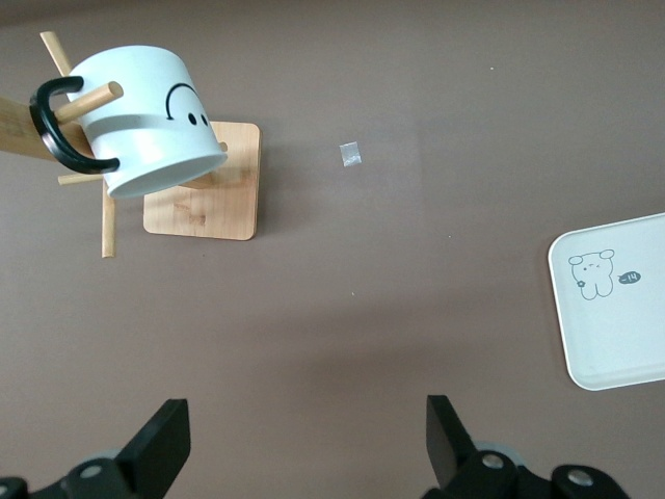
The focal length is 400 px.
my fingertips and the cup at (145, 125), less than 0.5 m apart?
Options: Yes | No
Yes

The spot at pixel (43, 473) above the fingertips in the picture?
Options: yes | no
no

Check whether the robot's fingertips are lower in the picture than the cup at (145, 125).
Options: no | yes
yes

